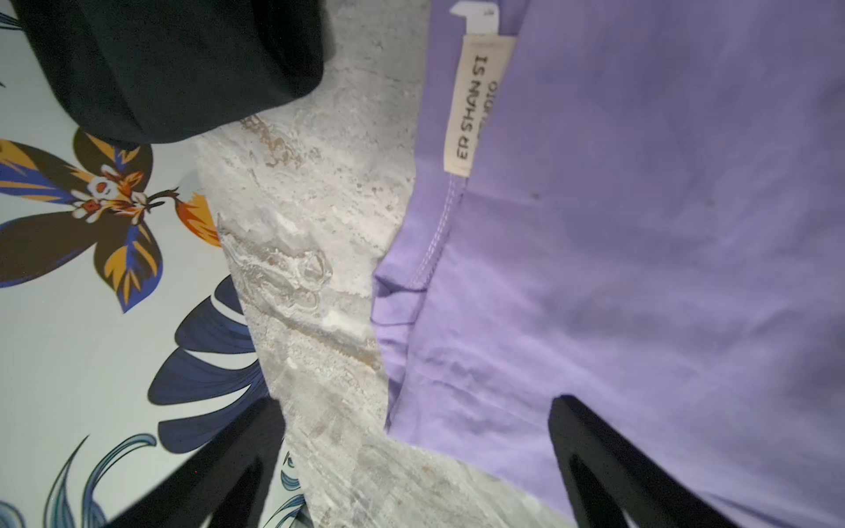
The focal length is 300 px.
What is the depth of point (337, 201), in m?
0.146
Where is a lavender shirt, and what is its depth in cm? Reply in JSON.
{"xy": [626, 270], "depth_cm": 9.6}
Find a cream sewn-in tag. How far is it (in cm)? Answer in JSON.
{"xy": [488, 50], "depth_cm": 9.2}
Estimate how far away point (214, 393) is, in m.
0.288
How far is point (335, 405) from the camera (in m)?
0.222
